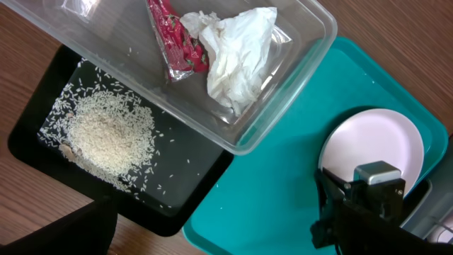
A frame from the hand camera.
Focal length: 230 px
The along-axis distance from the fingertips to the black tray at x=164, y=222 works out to 21 centimeters.
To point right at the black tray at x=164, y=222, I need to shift 11 centimeters left and 24 centimeters down.
